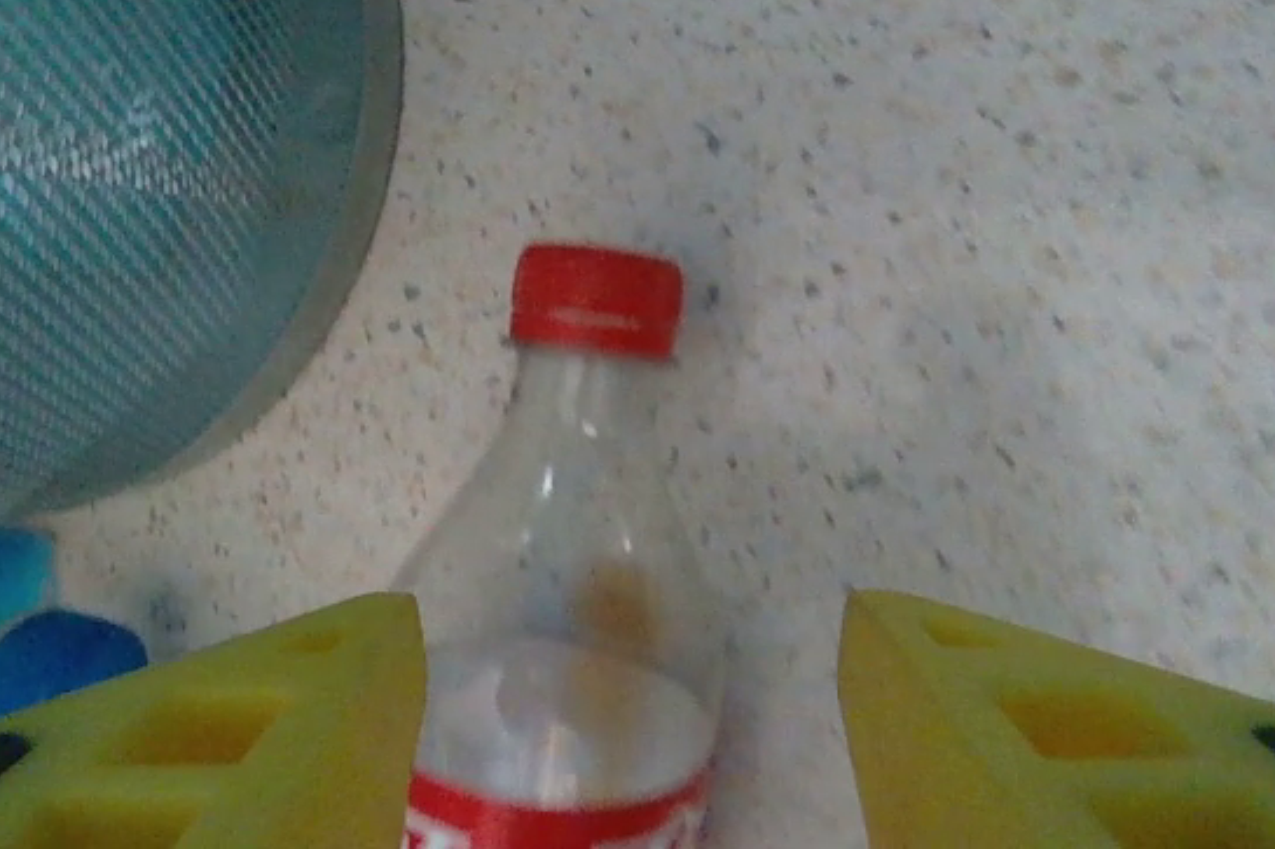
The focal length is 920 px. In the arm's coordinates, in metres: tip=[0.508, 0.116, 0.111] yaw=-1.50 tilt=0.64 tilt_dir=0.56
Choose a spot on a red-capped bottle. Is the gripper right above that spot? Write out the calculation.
Red-capped bottle: at (574, 620)
Going straight down, the gripper lands at: (785, 512)
Gap right in the image ≈ -0.025 m
Gap up in the image ≈ -0.011 m
Image right, in the arm's axes = (cos(yaw), sin(yaw)) = (cos(-1.50), sin(-1.50)) = (0.071, -0.997)
Image up, in the arm's axes = (-sin(yaw), cos(yaw)) = (0.997, 0.071)
Move = gap right × image right + gap up × image up = -0.025 × (0.071, -0.997) + (-0.011) × (0.997, 0.071) = (-0.013, 0.024) m
New position = tip + move = (0.508, 0.116) + (-0.013, 0.024) = (0.495, 0.140) m
Length of the move = √((-0.013)² + 0.024²) = 0.027 m
Lined up (within 0.02 m)? 0.027 ≥ 0.02, so no
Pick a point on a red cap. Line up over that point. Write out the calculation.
Red cap: at (583, 298)
Going straight down, the gripper lands at: (785, 512)
Gap right in the image ≈ -0.024 m
Gap up in the image ≈ 0.040 m
Image right, in the arm's axes = (cos(yaw), sin(yaw)) = (cos(-1.50), sin(-1.50)) = (0.071, -0.997)
Image up, in the arm's axes = (-sin(yaw), cos(yaw)) = (0.997, 0.071)
Move = gap right × image right + gap up × image up = -0.024 × (0.071, -0.997) + 0.040 × (0.997, 0.071) = (0.038, 0.027) m
New position = tip + move = (0.508, 0.116) + (0.038, 0.027) = (0.546, 0.143) m
Length of the move = √(0.038² + 0.027²) = 0.047 m
Already lined up (within 0.02 m)? 0.047 ≥ 0.02, so no
